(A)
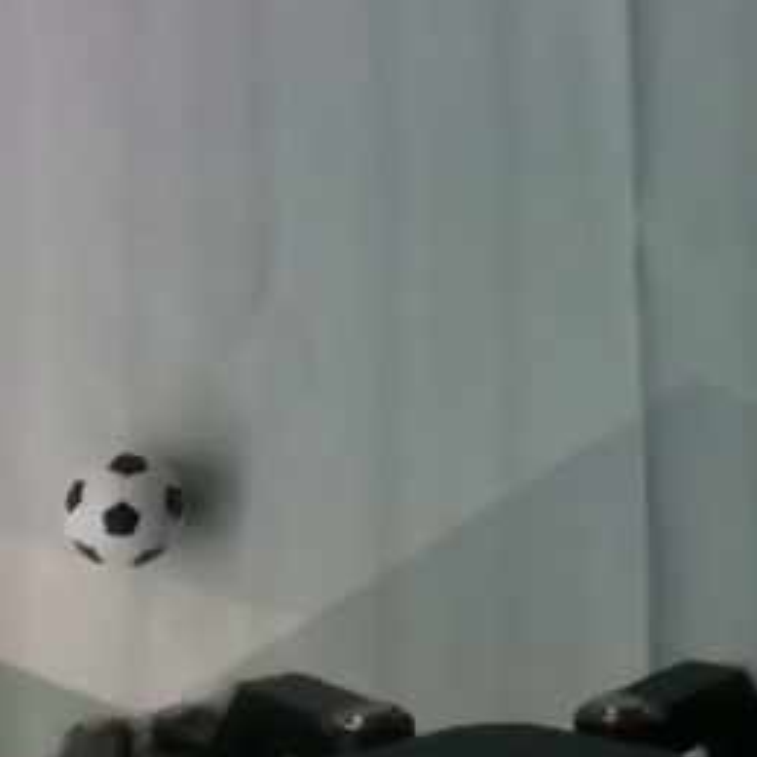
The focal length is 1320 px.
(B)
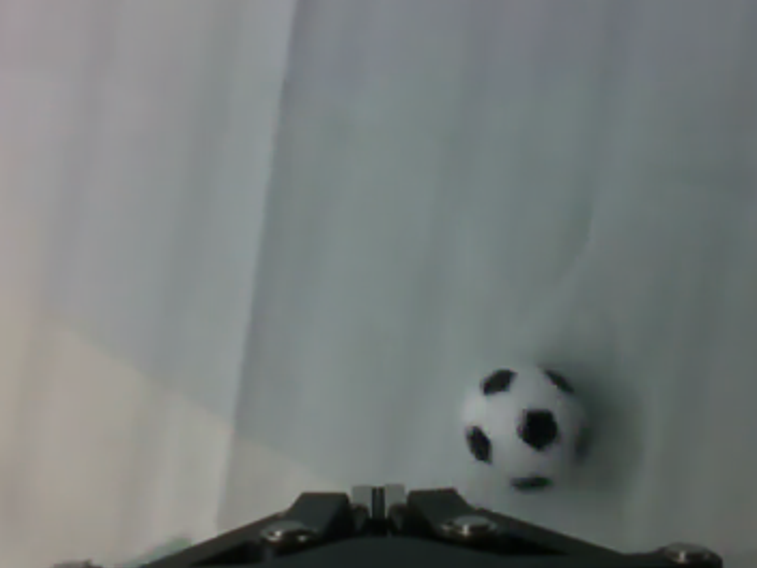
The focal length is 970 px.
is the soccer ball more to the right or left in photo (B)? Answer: right
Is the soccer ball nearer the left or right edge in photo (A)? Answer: left
